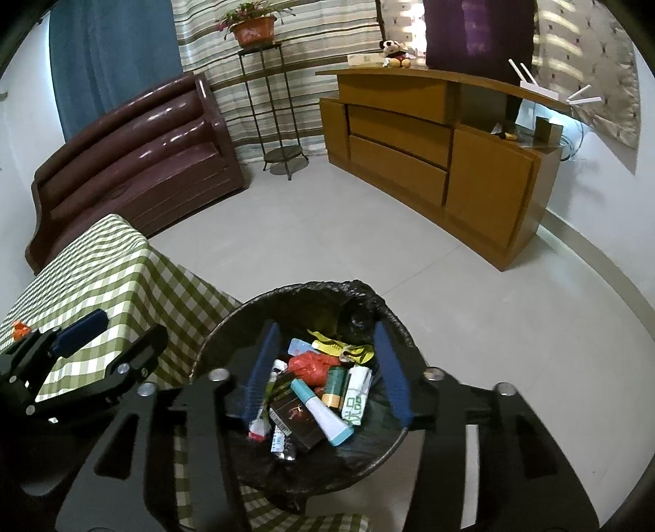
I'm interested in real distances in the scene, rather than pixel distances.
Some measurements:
Prompt: How far is the spot at (317, 158) away from the spot at (205, 113)?
Response: About 3 feet.

Prompt: How far into the scene is the spot at (205, 113), counting from the camera?
Response: About 5 feet.

Prompt: distance camera the spot at (228, 137)
Response: About 4 feet.

Prompt: What's the distance from my viewpoint to the spot at (209, 83)?
Response: About 5 feet.

Prompt: Looking at this photo, what's the depth of the spot at (317, 158)?
Response: About 6 feet.

Prompt: Could you tell me how far apart the spot at (209, 83) and the spot at (177, 232) really are?
Response: About 4 feet.

